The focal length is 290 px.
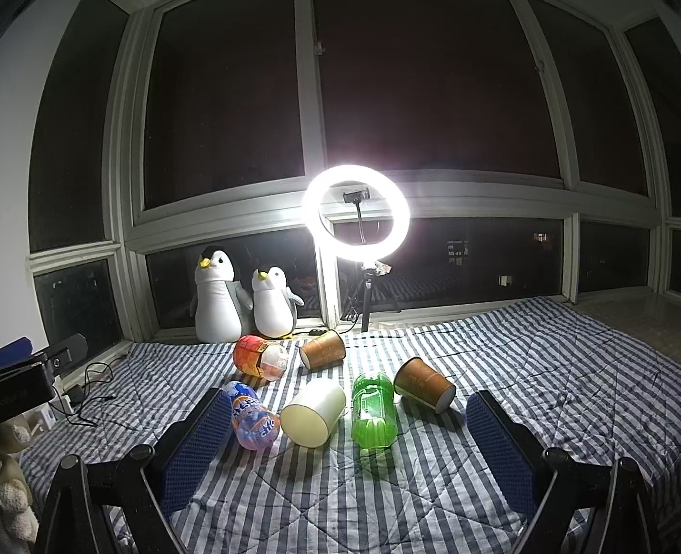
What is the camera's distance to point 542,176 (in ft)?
2.749

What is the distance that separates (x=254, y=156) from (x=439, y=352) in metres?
0.767

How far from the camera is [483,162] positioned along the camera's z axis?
84.2 cm

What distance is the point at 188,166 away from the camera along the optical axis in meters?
0.842

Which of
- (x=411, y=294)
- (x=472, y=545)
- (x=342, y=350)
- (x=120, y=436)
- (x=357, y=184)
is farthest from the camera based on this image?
(x=411, y=294)

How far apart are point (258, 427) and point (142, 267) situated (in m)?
0.867

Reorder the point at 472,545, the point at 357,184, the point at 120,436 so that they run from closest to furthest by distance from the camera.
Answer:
the point at 472,545, the point at 120,436, the point at 357,184

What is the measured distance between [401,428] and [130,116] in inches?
50.50

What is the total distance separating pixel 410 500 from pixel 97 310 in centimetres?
105.8

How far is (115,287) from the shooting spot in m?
0.840

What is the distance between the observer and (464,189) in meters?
0.809

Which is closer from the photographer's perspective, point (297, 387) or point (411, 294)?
point (297, 387)

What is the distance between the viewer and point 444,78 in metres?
0.792

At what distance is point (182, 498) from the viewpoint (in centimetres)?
6.3

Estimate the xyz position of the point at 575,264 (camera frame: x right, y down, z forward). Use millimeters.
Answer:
(870, -72, 837)

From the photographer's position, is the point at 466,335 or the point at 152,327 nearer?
the point at 466,335

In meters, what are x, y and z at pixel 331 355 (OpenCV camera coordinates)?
(-0.020, 0.167, 0.609)

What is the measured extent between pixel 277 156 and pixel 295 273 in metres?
0.375

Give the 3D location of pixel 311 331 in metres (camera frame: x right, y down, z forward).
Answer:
(-0.088, 0.161, 0.867)

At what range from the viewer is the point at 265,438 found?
36.7cm

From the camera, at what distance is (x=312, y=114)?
792 millimetres

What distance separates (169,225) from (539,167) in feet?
4.237

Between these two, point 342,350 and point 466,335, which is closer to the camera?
point 342,350
